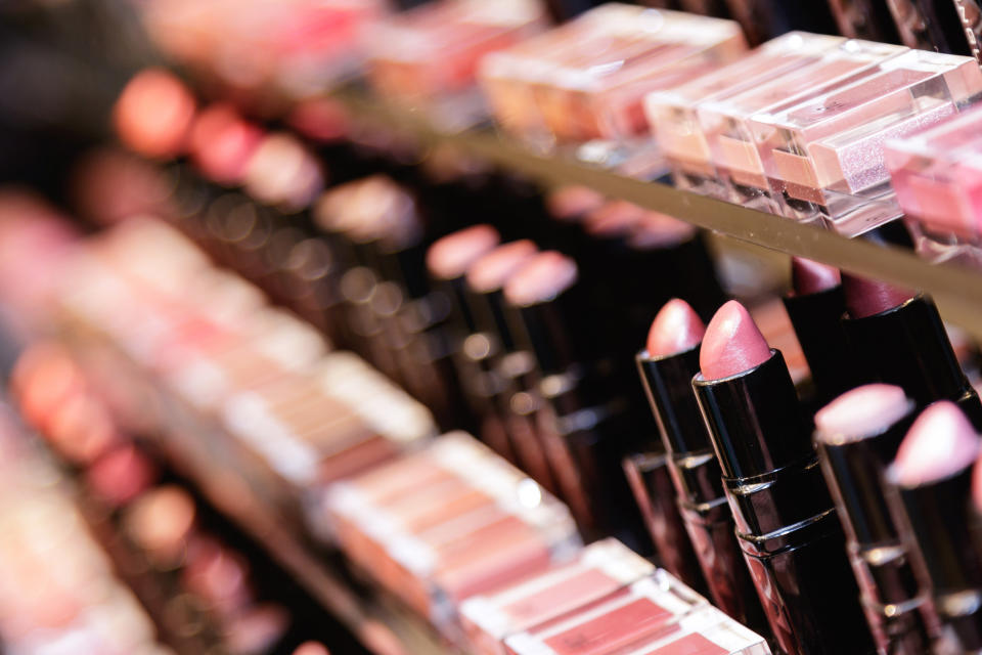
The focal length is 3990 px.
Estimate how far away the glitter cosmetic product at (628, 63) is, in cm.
69.5
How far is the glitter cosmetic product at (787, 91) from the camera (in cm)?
62.7
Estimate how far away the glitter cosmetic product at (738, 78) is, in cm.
64.5
